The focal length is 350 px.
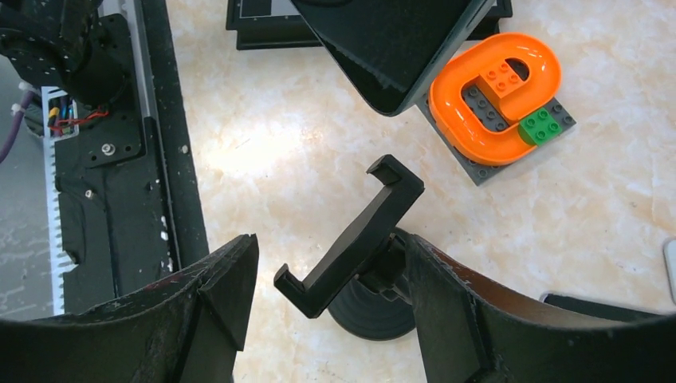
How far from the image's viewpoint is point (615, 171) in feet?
1.181

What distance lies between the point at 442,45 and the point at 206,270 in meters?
0.084

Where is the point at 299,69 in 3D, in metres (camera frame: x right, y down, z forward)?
(-0.047, -0.149, 0.412)

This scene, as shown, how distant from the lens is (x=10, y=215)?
0.381 m

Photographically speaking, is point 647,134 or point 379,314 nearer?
point 379,314

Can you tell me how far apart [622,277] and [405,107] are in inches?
14.66

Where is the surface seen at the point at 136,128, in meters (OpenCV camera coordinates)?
(-0.232, -0.075, 0.393)

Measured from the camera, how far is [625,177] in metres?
0.358

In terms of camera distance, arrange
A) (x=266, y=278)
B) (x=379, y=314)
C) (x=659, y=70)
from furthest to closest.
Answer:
(x=659, y=70) > (x=266, y=278) > (x=379, y=314)

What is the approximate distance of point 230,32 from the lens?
430mm

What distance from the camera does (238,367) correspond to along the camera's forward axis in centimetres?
33.7

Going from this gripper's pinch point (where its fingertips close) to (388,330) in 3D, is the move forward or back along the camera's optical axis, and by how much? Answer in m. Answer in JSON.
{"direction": "forward", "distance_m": 0.182}

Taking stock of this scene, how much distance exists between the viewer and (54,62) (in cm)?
30.8

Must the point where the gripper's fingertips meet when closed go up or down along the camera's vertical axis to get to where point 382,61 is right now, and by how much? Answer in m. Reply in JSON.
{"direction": "up", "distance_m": 0.053}

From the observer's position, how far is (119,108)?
0.400 meters

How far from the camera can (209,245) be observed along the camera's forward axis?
36.7 centimetres

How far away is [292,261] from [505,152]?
244mm

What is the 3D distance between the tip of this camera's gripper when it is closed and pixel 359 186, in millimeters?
228

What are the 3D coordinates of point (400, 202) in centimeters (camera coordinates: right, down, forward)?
(2.8, 0.4, 15.5)

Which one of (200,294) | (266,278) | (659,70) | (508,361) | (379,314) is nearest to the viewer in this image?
(508,361)

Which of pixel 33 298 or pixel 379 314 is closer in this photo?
pixel 379 314

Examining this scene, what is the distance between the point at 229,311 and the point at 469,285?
0.074 metres

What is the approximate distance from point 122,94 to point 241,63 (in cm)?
14.5

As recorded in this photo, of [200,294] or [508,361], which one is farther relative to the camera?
[200,294]

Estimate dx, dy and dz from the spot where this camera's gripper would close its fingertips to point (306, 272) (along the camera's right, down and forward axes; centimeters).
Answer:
(-2.9, 6.0, 20.6)

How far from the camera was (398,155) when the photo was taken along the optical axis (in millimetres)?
378

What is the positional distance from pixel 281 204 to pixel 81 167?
0.237 metres
